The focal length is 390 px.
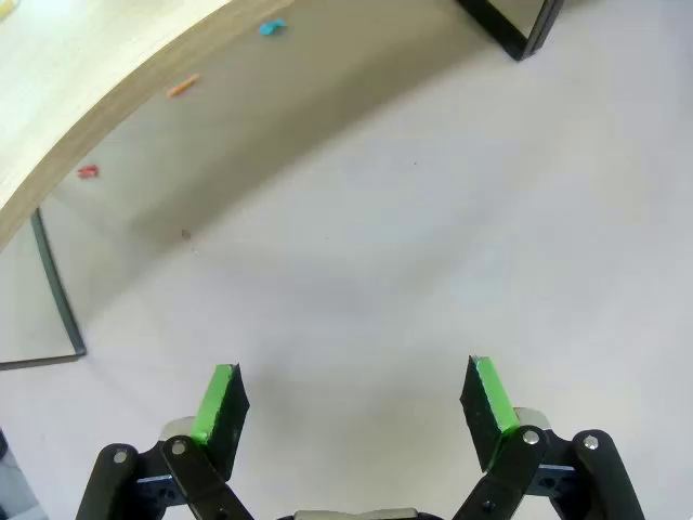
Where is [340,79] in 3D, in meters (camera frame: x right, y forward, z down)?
(0.002, 0.239, -0.125)

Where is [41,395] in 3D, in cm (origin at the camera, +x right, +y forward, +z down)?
(-22.2, 22.4, 9.5)

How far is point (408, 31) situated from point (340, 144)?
0.104 m

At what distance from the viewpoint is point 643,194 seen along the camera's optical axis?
22.5cm

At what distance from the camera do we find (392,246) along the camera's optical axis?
227mm

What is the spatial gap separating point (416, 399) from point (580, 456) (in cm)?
14.3

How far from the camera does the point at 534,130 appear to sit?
23.2 cm

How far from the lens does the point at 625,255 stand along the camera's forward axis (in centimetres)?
22.2

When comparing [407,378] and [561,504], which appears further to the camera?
[407,378]

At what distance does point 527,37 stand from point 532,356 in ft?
0.725

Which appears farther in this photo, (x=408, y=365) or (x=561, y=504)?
(x=408, y=365)

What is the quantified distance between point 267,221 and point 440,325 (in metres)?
0.119

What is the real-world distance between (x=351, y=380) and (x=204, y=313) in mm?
96

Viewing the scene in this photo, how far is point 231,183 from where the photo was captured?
0.235 meters

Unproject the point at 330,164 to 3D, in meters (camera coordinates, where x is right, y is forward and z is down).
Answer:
(-0.004, 0.233, -0.063)

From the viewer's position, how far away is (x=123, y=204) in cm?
23.6

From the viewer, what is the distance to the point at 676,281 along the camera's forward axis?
0.218 meters

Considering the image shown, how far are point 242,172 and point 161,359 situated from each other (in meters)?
0.127

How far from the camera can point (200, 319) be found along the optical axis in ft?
0.743

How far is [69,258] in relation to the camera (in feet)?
0.769

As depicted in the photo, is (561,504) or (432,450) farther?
(432,450)
